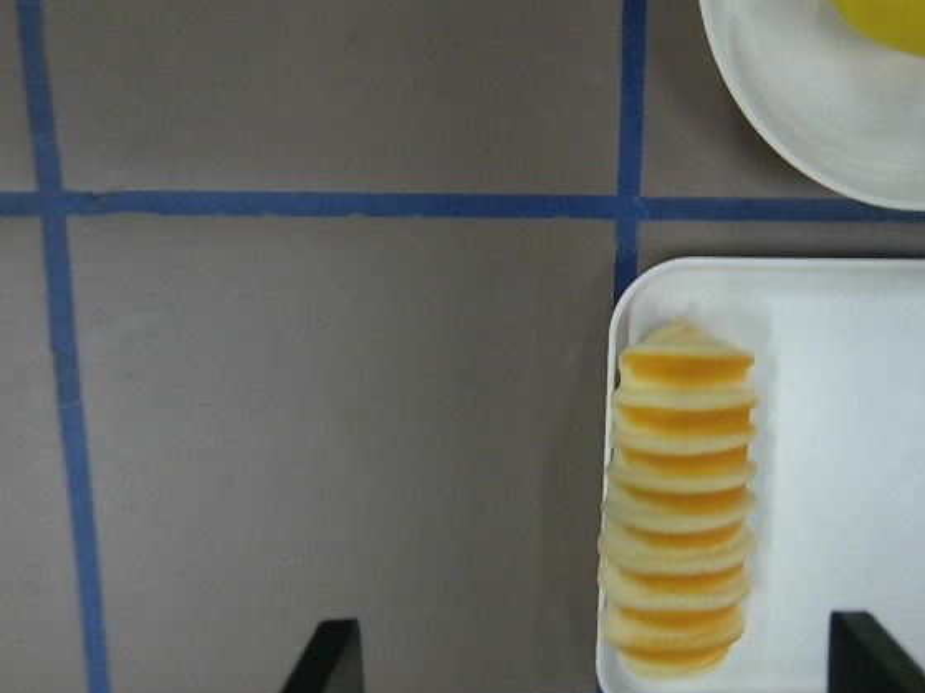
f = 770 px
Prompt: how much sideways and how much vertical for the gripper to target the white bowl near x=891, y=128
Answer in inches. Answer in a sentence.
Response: Slide 5.5 in right and 5.3 in up.

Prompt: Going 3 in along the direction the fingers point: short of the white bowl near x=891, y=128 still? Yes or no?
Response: yes

